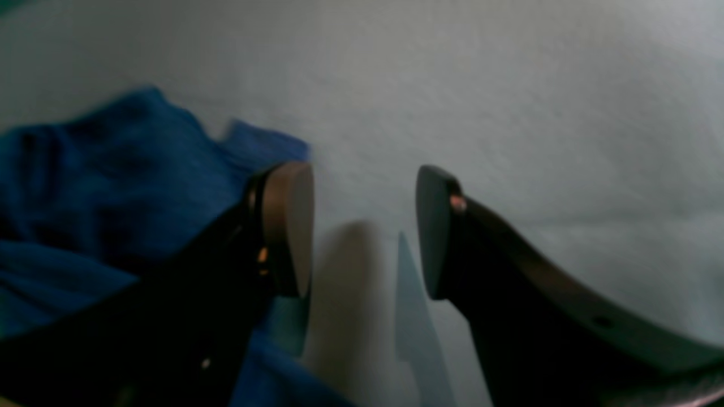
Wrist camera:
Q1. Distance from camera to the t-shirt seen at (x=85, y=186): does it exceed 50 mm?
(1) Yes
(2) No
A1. (1)

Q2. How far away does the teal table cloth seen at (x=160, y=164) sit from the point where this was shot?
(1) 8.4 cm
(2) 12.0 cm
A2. (2)

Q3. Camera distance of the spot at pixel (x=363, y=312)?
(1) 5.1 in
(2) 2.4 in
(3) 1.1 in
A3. (1)

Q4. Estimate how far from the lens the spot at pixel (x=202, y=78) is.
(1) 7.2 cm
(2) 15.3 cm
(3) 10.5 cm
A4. (2)

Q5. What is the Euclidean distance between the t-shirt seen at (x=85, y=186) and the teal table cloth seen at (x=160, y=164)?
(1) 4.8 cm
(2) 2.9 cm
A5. (2)

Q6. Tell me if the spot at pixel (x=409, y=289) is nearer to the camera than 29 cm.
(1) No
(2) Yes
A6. (2)

